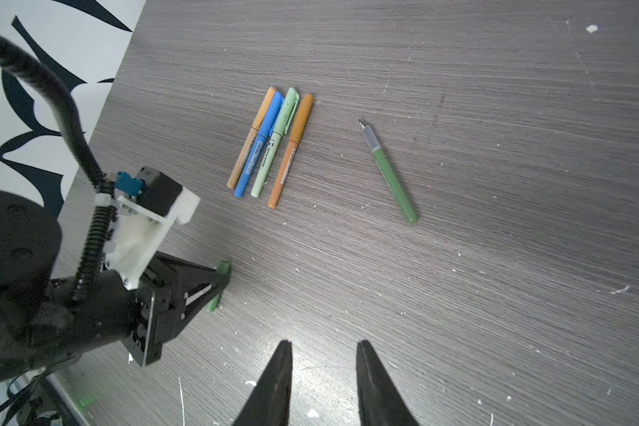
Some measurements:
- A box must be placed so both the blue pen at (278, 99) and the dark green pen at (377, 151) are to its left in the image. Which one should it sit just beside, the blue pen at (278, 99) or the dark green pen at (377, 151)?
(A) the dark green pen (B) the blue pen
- A
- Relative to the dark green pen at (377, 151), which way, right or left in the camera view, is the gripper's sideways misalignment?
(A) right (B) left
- B
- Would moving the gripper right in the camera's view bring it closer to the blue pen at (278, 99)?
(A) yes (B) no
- B
